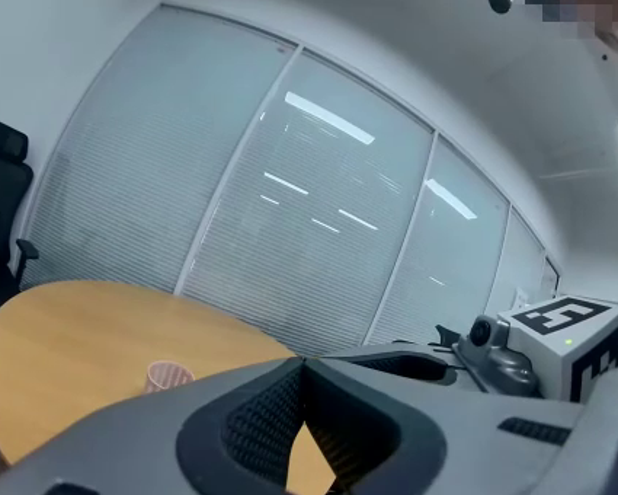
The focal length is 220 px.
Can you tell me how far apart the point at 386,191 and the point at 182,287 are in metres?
1.253

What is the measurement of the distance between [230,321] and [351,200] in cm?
89.6

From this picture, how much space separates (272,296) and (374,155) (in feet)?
3.333

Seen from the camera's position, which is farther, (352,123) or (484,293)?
(484,293)

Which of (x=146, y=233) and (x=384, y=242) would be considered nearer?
(x=146, y=233)

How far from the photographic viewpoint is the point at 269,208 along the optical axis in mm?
1109

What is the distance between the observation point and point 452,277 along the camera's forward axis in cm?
143.2

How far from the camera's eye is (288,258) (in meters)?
1.138

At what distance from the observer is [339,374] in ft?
0.293

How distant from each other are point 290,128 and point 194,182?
0.587m

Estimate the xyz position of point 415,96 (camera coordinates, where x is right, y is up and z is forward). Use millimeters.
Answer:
(784, 1111, 1355)

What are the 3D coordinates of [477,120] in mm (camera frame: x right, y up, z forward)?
(1512, 1145, 1538)

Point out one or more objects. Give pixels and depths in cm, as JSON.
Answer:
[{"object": "cup", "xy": [169, 376], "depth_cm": 33.6}]

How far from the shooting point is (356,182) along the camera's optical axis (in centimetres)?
122.8

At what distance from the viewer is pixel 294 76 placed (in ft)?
3.683

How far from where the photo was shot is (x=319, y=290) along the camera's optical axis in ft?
3.878

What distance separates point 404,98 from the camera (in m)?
1.326
